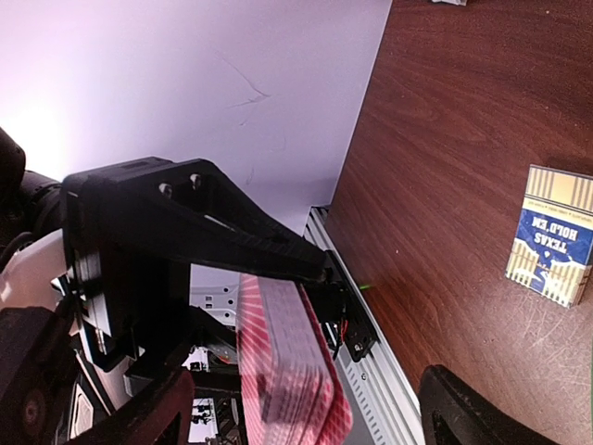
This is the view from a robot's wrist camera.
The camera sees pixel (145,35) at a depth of 15.1in.
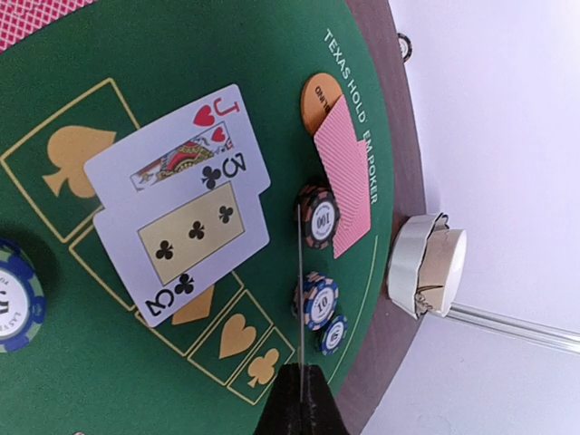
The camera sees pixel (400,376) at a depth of 22.0in.
